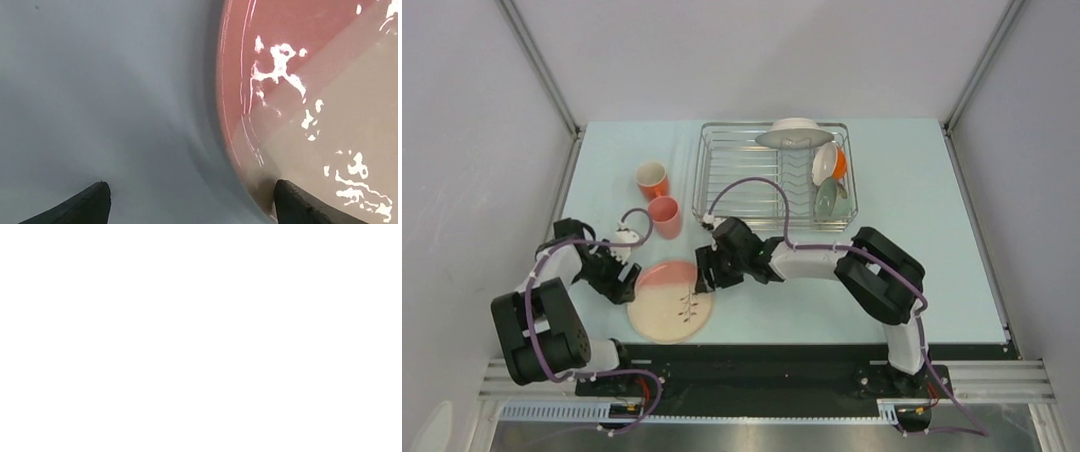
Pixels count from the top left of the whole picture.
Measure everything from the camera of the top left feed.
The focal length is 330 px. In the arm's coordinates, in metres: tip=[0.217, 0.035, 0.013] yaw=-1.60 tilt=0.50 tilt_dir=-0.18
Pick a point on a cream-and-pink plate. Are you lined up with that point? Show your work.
Cream-and-pink plate: at (361, 115)
Going straight down, the gripper lands at: (189, 185)
Offset right in the picture ~ 0.075 m
Offset up in the picture ~ 0.033 m
Picture right, in the arm's axes = (cos(yaw), sin(yaw)) = (cos(-1.60), sin(-1.60)) = (-0.029, -1.000)
Picture up, in the arm's axes = (-sin(yaw), cos(yaw)) = (1.000, -0.029)
Move = offset right * picture right + offset up * picture up = 0.075 * (-0.029, -1.000) + 0.033 * (1.000, -0.029) = (0.031, -0.076) m
Target = tip + move = (0.217, 0.035) + (0.031, -0.076) = (0.248, -0.041) m
Length of the move = sqrt(0.031**2 + (-0.076)**2) = 0.082 m
Lined up (within 0.02 m)? 0.082 >= 0.02, so no
